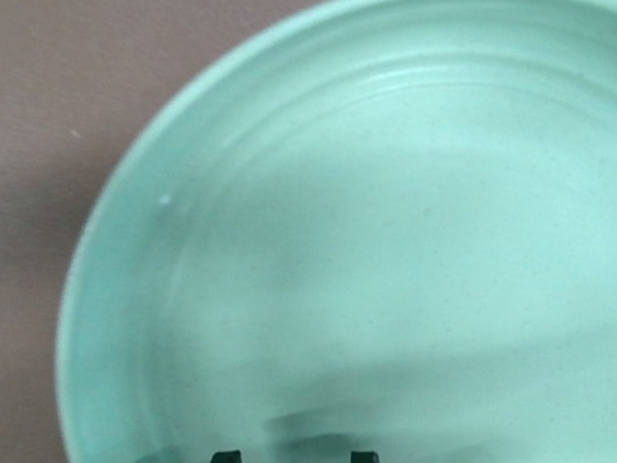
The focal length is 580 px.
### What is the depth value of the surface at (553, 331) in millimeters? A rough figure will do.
159 mm.

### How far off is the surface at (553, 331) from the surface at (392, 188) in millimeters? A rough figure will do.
61 mm.

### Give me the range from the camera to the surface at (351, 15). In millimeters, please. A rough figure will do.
132 mm.

